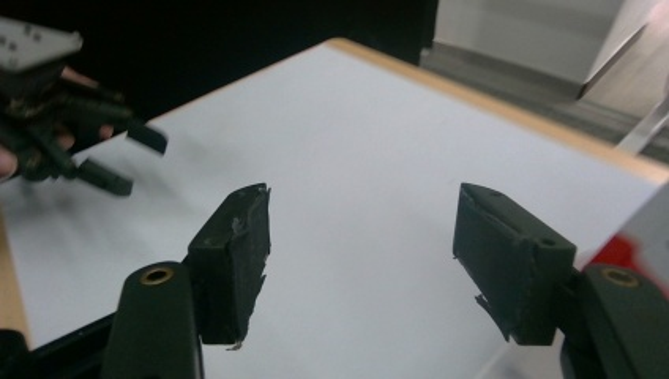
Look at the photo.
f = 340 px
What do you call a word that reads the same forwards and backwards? A palindrome
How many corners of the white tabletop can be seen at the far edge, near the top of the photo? Just one
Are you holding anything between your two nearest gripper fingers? No, there's nothing held between them.
Which of these is closer to the viewer: the point at 398,82 or the spot at 628,251? Answer in a sentence. Of the point at 398,82 and the spot at 628,251, nearest the camera position is the spot at 628,251.
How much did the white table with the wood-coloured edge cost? I can't tell from the photo what the table cost.
